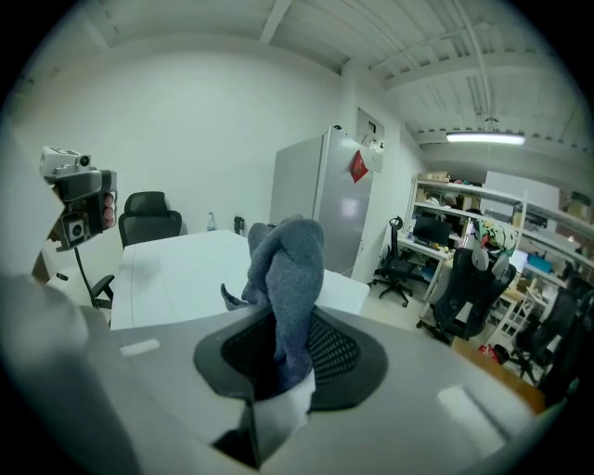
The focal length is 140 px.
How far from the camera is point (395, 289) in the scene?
67.27 inches

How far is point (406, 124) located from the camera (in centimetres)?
172.0

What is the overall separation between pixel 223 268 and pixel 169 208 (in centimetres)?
107.6

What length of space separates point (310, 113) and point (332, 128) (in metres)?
0.816

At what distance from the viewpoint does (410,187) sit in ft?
7.072

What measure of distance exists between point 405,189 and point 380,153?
127.0cm

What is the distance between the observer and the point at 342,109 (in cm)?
113.9

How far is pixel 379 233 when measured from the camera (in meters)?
1.650

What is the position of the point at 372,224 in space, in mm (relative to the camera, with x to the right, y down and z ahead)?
(897, -136, 1518)

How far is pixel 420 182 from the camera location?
1.982 meters

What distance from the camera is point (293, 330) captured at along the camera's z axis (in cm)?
8.4

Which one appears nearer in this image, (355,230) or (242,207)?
(355,230)

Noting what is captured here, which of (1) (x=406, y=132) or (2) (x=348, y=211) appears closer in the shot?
(2) (x=348, y=211)

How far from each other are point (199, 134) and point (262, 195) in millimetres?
704

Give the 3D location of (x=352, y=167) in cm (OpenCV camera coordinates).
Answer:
(31.7, -38.6, 71.5)

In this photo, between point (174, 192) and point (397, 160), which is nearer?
point (174, 192)

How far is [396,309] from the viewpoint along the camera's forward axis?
1.452 meters
